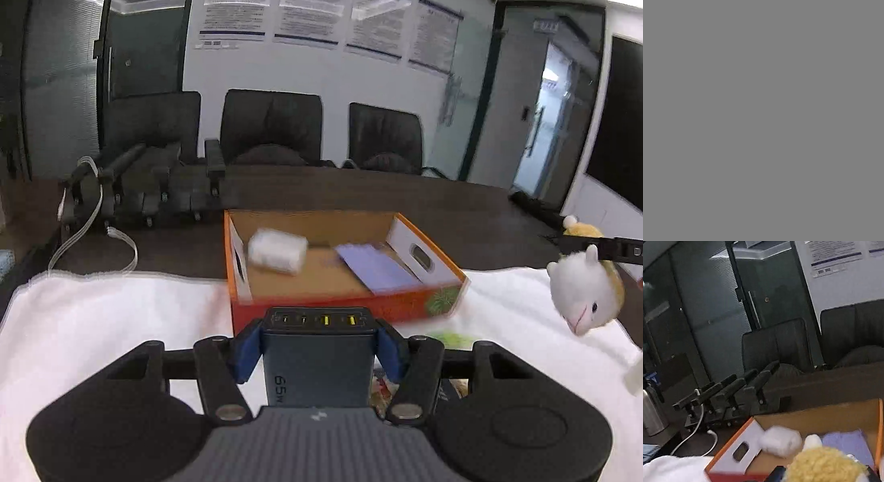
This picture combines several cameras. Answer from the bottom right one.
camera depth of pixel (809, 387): 0.88 meters
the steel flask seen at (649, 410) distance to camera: 1.05 meters
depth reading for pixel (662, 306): 4.06 meters
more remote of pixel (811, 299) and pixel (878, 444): pixel (811, 299)
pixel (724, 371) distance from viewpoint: 3.92 meters
